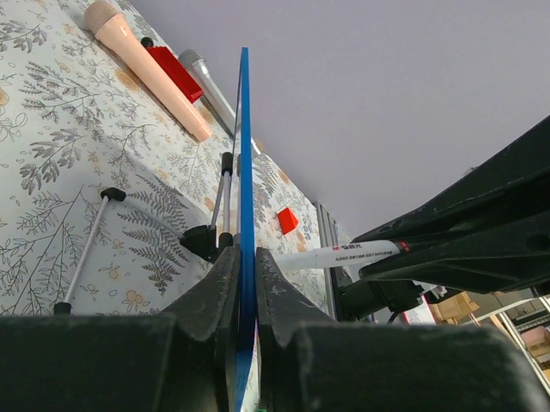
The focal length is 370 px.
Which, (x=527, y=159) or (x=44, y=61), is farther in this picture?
(x=44, y=61)

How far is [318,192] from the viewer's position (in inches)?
36.22

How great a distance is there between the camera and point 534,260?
0.18 m

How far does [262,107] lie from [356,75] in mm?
203

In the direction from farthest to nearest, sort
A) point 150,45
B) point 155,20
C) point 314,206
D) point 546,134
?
point 314,206
point 155,20
point 150,45
point 546,134

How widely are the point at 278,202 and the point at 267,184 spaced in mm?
40

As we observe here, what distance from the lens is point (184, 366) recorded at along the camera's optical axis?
4.1 cm

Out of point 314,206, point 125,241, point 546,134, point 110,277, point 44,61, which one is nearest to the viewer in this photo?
point 546,134

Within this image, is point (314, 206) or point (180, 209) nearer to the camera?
point (180, 209)

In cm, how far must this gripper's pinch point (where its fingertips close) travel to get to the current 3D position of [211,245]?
27.8

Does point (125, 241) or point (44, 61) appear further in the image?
point (44, 61)

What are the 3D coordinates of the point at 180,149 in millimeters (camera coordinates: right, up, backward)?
(-134, 80, -519)

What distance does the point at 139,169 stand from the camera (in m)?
0.41

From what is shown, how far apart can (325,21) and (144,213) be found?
1.790ft

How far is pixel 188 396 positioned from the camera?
0.145 ft

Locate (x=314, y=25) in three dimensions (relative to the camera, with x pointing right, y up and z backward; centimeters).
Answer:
(7.6, 34.9, -71.9)

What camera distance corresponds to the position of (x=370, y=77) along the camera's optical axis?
77.2cm

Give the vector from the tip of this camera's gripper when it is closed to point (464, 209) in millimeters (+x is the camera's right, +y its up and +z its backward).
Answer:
(101, 19, -31)

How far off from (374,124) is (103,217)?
2.130 feet

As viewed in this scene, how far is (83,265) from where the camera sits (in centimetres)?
28.5

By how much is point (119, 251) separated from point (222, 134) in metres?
0.40

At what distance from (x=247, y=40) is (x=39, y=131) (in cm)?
51.0

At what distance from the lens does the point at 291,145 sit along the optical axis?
2.791 ft

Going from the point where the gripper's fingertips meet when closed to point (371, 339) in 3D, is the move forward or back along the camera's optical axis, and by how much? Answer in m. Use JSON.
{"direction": "back", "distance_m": 0.114}

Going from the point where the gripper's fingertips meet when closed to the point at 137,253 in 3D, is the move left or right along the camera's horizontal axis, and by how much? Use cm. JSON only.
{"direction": "left", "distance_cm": 11.8}

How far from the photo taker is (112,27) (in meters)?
0.48

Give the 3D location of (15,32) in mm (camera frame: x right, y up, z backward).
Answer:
(-273, 184, -371)
